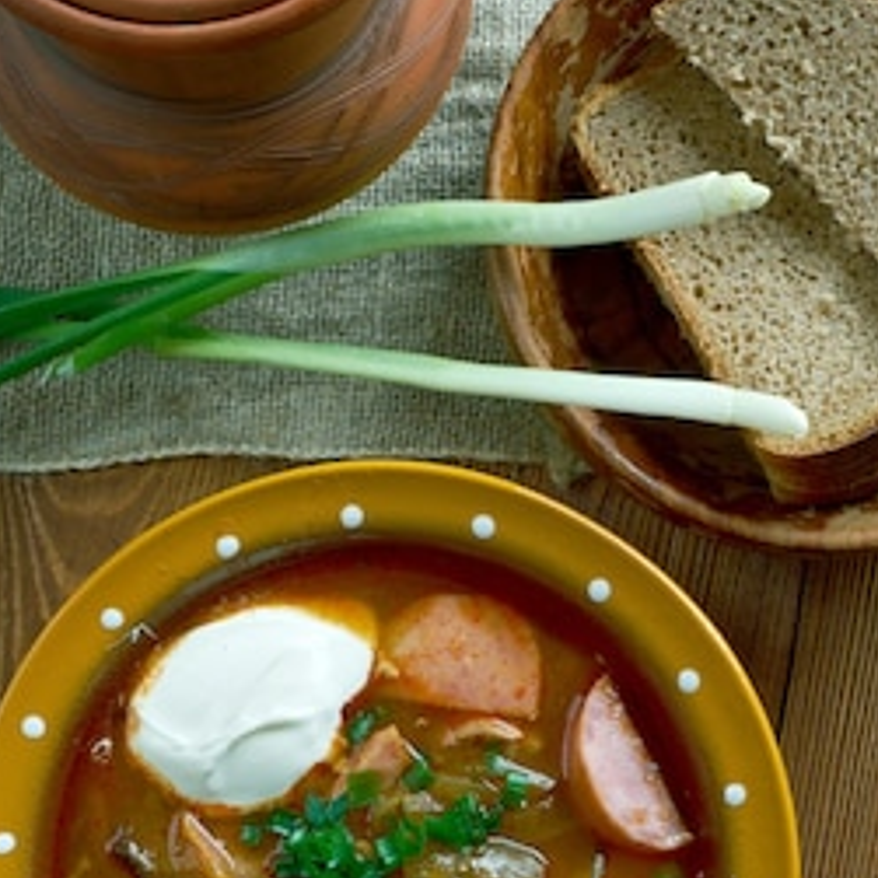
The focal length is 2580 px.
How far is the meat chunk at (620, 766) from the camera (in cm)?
63.4
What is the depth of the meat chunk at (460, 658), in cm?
64.0
